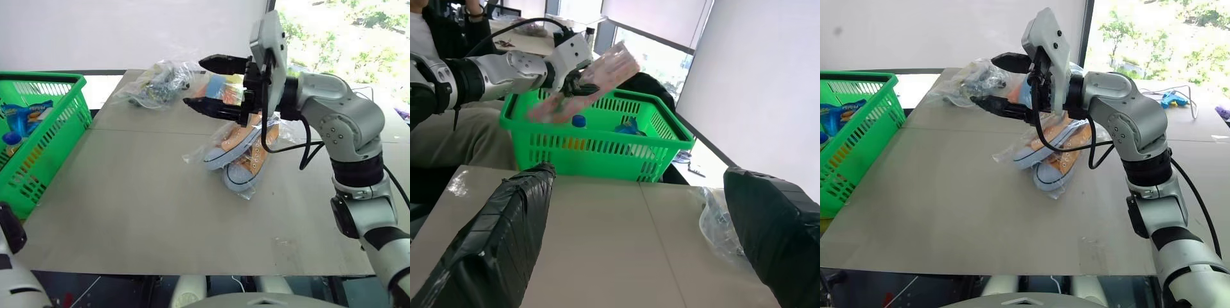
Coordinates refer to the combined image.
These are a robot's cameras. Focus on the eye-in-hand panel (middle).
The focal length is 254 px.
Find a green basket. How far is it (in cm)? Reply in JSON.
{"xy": [602, 150], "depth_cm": 53.4}
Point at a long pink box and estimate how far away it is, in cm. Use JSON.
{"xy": [602, 71], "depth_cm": 50.1}
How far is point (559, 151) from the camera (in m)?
0.524
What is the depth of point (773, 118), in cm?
77.6
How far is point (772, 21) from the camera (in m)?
0.795
